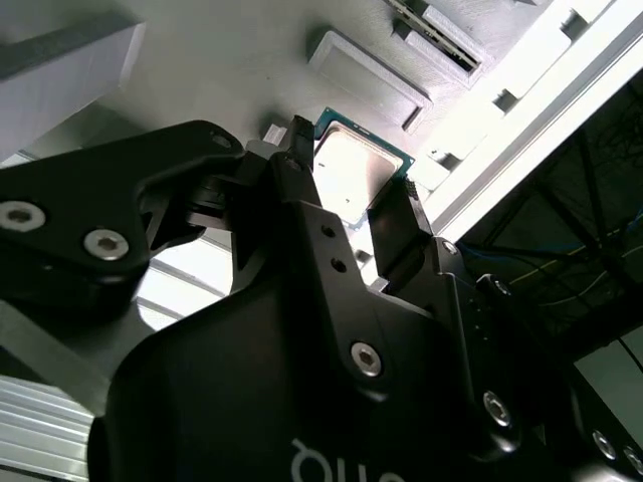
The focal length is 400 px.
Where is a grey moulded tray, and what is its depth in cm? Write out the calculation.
Position in the image: (338, 59)
Edges: (317, 45), (424, 116)
Span in the image = sqrt((424 - 317)^2 + (116 - 45)^2) = 128 px
Physical span ≈ 5.7 cm
Depth = focal length * physical span / span in the image = 400 * 5.7 / 128 = 17.8 cm
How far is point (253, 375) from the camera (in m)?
0.064
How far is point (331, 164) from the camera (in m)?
0.148
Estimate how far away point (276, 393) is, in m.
0.064
